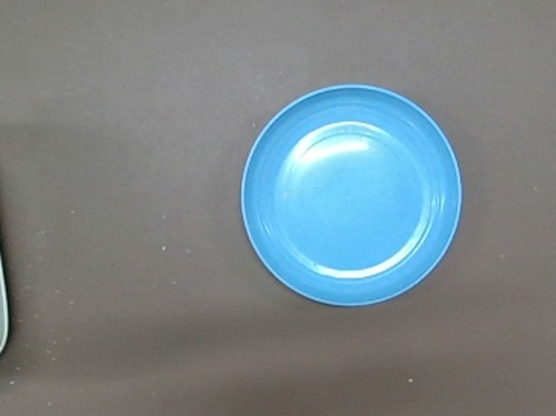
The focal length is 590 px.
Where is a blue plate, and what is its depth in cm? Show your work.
Position in the image: (351, 184)
Opposite edges: (242, 195), (461, 195)
Size in the image = 461 - 242 = 219 px
Actual size ≈ 19.8 cm
Distance = focal length · actual size / size in the image = 590 · 19.8 / 219 = 53.3 cm
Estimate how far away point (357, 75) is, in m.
0.538
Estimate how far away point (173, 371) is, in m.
0.569
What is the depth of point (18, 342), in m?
0.561
